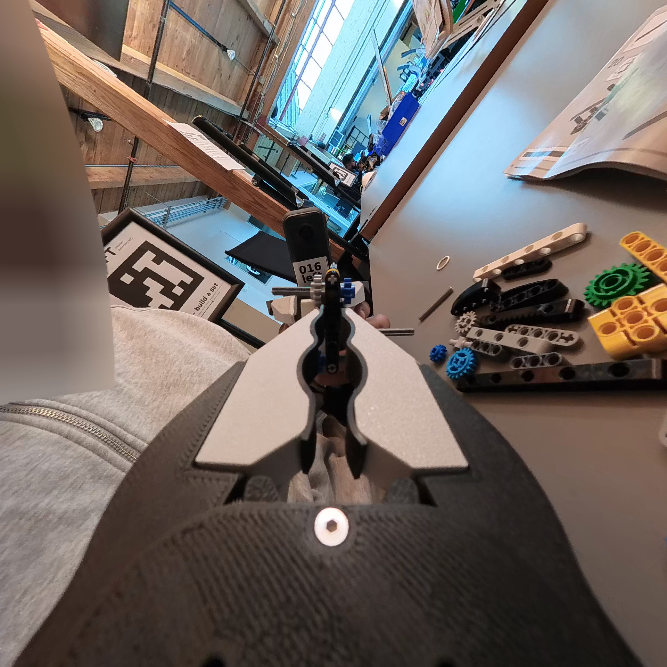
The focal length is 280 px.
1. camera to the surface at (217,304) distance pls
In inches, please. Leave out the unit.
27.9
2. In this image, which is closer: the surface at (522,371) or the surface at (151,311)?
surface at (522,371)
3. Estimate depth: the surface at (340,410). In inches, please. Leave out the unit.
12.2
